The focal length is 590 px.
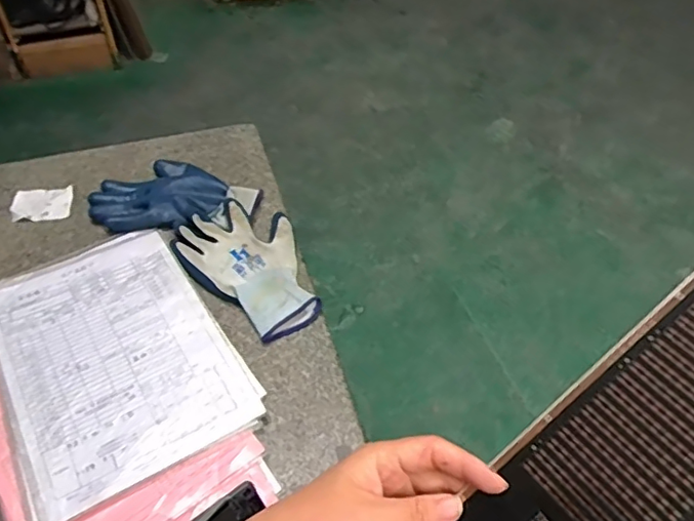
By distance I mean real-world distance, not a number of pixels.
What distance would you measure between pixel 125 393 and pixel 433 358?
0.755 m

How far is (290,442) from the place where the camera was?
0.556 m

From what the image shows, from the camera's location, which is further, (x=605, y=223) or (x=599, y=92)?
(x=599, y=92)

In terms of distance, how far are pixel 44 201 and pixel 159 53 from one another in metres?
1.301

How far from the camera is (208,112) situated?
1.763m

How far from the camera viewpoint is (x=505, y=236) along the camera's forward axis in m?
1.477

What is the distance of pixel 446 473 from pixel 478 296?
1.028 metres

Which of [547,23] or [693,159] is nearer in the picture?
[693,159]

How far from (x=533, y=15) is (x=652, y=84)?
571 mm

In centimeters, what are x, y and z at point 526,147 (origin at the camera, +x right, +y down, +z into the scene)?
(52.3, -33.0, 176.4)

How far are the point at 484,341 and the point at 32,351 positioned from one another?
0.883 metres

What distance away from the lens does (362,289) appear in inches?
53.02

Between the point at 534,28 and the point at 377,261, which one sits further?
the point at 534,28

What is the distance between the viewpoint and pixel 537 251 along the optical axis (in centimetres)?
143.5

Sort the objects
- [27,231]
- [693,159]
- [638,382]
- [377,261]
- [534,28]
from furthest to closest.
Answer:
[534,28], [693,159], [377,261], [27,231], [638,382]

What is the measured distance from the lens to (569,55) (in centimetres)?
201.8

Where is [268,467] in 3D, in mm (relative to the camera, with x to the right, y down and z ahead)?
(-73, 192, 539)

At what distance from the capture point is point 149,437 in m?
0.543

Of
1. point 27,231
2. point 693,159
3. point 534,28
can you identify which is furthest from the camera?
point 534,28

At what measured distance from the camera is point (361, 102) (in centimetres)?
189.3

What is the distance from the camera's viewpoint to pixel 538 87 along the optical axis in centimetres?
190.3

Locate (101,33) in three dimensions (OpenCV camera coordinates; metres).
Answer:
(-0.749, -0.693, 1.790)

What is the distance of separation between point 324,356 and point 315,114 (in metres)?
1.333
